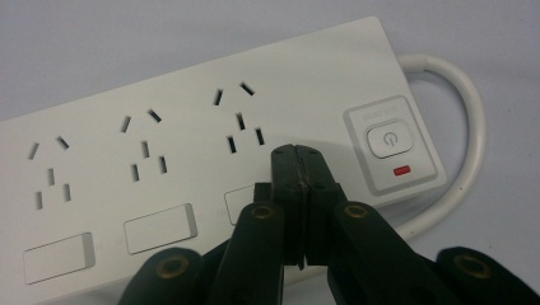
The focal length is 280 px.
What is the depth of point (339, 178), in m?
0.114
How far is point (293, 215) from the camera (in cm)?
7.6
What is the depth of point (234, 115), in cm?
12.3
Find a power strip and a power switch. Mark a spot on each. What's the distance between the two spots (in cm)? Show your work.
Power strip: at (135, 163), depth ≈ 12.1 cm
Power switch: at (389, 136), depth ≈ 11.5 cm
Gap across the image ≈ 10.9 cm
Depth gap = 12.1 − 11.5 = 0.6 cm
Straight-line distance = √(gap across the image² + depth gap²) = √(10.9² + 0.6²) = 10.9 cm
